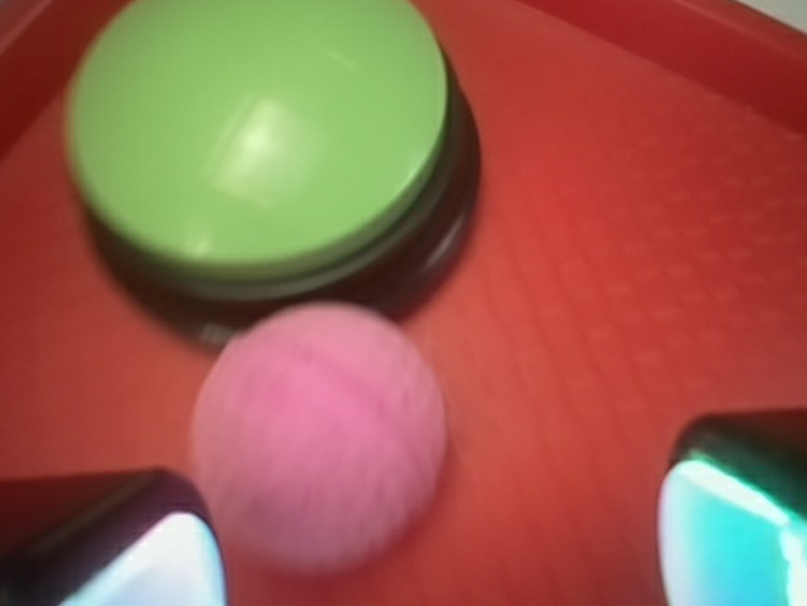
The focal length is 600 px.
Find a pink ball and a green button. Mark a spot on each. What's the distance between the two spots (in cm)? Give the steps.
Pink ball: pixel (321, 438), depth ≈ 9.4 cm
Green button: pixel (256, 107), depth ≈ 10.8 cm
Difference across the image ≈ 5.9 cm
Depth difference = 10.8 - 9.4 = 1.4 cm
Total distance = √(difference across the image² + depth difference²) = √(5.9² + 1.4²) = 6.1 cm
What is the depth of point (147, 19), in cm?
11.5
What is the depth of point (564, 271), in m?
0.142
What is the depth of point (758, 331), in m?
0.141
